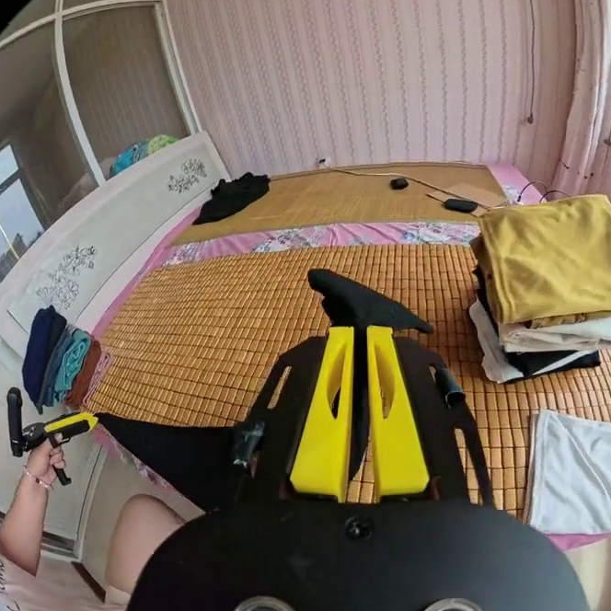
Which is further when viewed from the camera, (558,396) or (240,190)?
(240,190)

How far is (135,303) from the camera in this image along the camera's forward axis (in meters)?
1.28

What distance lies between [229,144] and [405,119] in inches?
56.97

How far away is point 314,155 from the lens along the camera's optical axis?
6.272 feet

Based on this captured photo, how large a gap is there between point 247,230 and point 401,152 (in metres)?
1.28

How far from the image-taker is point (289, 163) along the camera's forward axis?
2.02m

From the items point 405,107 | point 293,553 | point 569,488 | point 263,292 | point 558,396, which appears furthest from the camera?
point 405,107

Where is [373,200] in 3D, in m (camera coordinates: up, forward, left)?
(0.572, 1.298, -0.342)

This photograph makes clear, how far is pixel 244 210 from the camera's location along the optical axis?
1704 millimetres

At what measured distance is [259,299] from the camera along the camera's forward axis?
95.6 centimetres

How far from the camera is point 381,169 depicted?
164.1 centimetres

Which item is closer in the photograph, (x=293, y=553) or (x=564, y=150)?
(x=293, y=553)

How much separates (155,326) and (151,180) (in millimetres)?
1192

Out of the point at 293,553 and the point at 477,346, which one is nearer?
the point at 293,553

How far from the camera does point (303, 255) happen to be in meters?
1.08

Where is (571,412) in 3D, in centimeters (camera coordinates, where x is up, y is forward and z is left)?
(-24.0, 34.1, -59.9)

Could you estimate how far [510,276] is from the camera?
1.137 feet

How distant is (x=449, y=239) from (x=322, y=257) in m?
0.52

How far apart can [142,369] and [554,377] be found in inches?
52.40

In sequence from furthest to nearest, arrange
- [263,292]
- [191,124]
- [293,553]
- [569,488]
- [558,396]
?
[191,124]
[263,292]
[558,396]
[569,488]
[293,553]

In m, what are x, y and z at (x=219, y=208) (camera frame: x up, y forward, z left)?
(0.687, 1.770, 0.631)

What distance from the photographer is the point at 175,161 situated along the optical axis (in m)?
1.74

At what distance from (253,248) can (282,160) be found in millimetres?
1202
